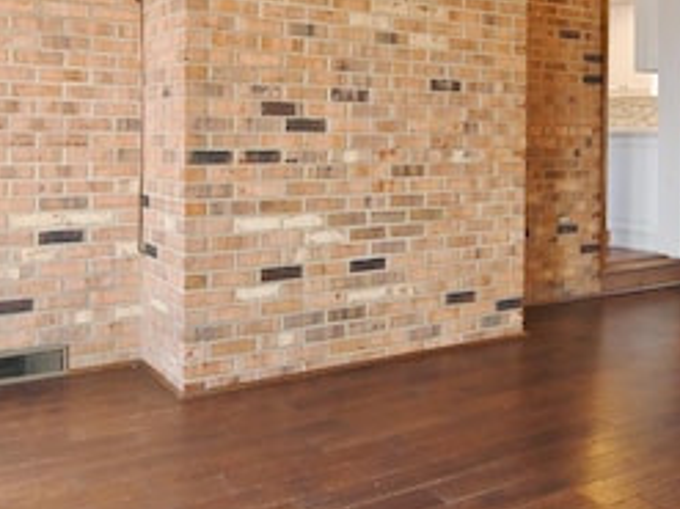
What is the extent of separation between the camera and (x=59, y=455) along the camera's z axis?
287 cm

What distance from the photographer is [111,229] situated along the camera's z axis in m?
3.70

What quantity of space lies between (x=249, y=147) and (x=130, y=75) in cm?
72

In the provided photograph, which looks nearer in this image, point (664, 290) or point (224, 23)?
point (224, 23)

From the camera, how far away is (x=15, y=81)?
3.38m

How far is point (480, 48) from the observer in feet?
13.0

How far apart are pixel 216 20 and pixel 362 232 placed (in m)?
1.20

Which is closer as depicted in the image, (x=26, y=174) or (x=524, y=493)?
(x=524, y=493)

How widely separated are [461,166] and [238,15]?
4.63 feet

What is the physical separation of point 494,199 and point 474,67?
0.72 meters

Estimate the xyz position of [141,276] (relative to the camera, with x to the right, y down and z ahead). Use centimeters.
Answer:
(-92, 7, 379)

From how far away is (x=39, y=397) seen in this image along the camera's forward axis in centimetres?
344

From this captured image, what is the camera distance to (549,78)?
4.90 m

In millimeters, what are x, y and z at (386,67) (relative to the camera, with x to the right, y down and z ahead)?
(233, -923, 3673)

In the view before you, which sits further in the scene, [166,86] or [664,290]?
[664,290]

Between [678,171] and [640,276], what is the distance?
929 millimetres

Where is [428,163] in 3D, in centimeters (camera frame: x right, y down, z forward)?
(45, -48, 388)

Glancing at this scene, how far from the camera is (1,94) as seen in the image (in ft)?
11.0

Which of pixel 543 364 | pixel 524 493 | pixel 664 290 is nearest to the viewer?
pixel 524 493

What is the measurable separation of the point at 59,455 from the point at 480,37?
107 inches

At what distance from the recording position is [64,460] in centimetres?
282

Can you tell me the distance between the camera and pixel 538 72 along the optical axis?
486 cm

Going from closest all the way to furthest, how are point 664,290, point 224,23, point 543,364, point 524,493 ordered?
point 524,493 → point 224,23 → point 543,364 → point 664,290
